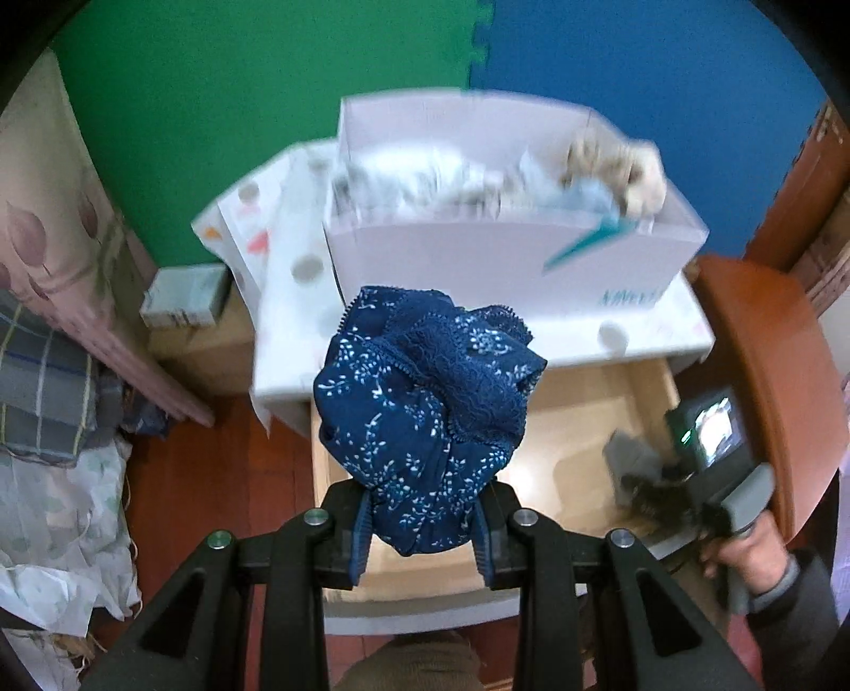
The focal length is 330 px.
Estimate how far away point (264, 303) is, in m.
0.27
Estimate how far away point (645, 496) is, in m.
0.23
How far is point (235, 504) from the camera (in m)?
0.60
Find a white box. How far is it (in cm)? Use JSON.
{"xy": [510, 250], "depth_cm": 18.4}
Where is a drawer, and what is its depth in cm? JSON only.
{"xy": [584, 452], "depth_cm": 35.0}
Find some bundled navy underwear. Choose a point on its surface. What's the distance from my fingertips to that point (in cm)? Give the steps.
Where the fingertips would meet: pixel (419, 450), depth ≈ 13.1 cm
Bundled navy underwear: pixel (425, 414), depth ≈ 8.6 cm
Forward = object depth − fingertip depth = 8.6 − 13.1 = -4.5 cm
Right of the fingertips ≈ 0.2 cm
Down from the fingertips ≈ -2.2 cm
Total distance = √(forward² + right² + down²) = √((-4.5)² + 0.2² + (-2.2)²) = 5.0 cm
